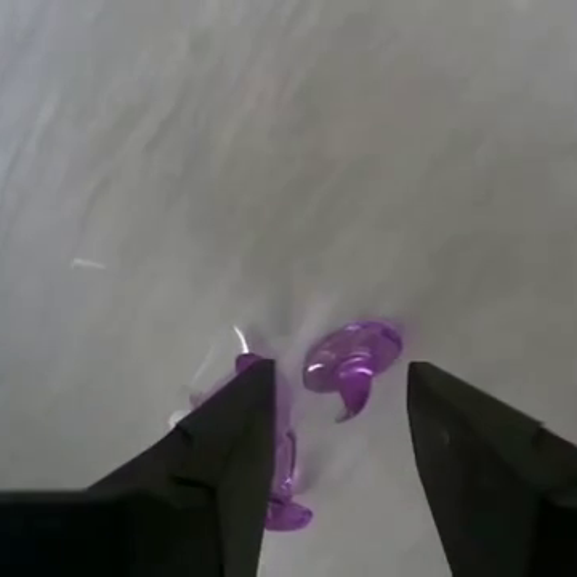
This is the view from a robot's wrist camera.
* **end effector lateral offset to the purple trinket at x=350, y=359:** Right by 0.2 centimetres
* **forward distance from the fingertips along the gripper's pointing direction to the purple trinket at x=350, y=359:** 1.1 centimetres
